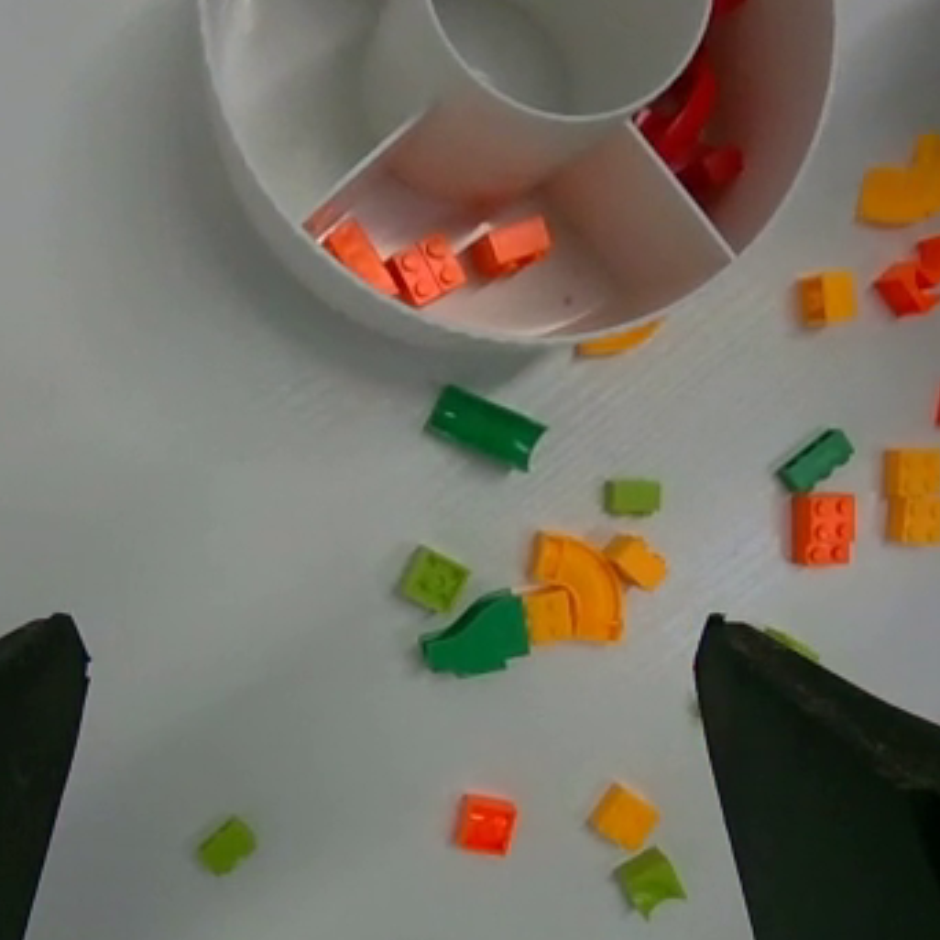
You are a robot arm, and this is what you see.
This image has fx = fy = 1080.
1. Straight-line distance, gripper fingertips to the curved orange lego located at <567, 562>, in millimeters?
202 mm.
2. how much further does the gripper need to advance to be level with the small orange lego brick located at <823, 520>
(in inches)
5.6 in.
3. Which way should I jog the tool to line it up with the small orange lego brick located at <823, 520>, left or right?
Right.
